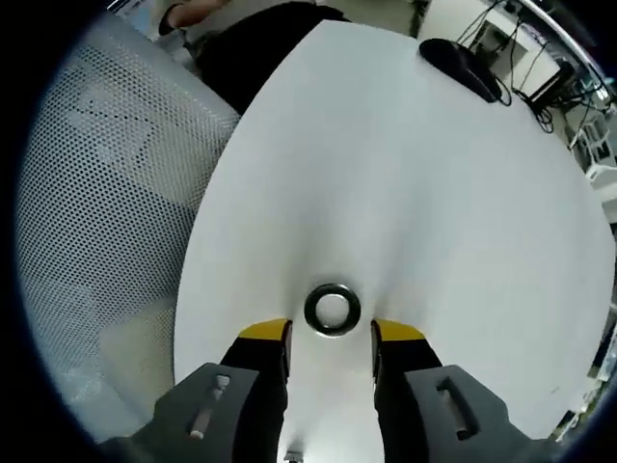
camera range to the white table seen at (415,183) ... 135 mm.
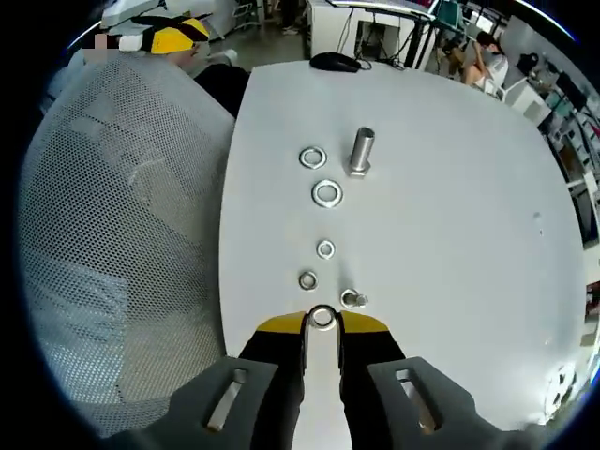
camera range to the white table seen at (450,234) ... 213 mm.
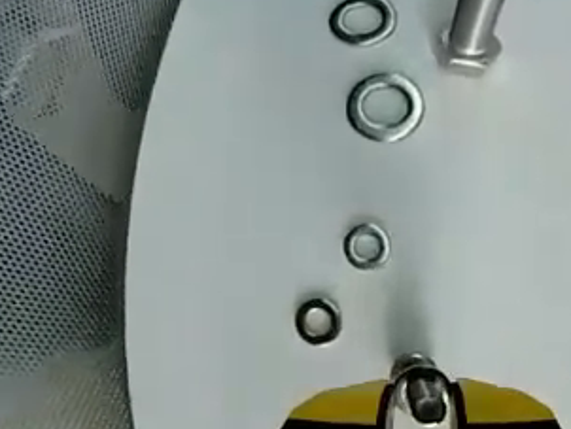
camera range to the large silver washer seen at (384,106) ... 178 mm.
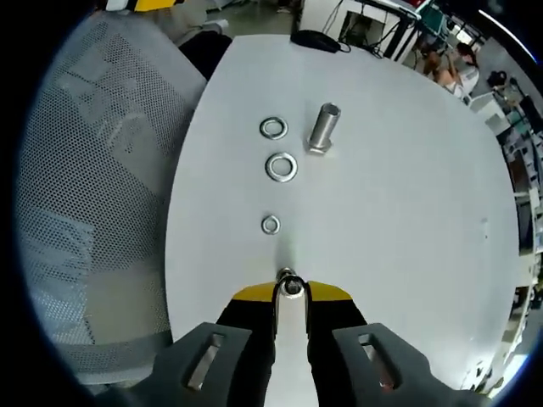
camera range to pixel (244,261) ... 172 mm.
